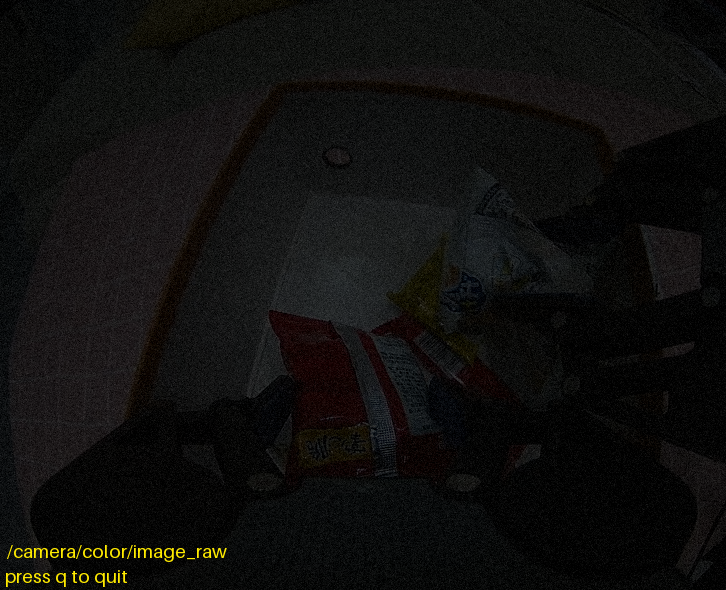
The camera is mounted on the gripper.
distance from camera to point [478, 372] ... 7.7 in
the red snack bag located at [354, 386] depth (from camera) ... 5.2 in
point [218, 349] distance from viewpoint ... 6.8 in
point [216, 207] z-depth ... 5.9 in
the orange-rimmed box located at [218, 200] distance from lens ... 5.9 in
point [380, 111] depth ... 7.5 in
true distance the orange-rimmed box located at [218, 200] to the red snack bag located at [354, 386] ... 4.3 in
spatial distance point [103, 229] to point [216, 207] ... 10.5 in
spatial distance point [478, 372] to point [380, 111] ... 6.9 in
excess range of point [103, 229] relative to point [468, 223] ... 5.4 in
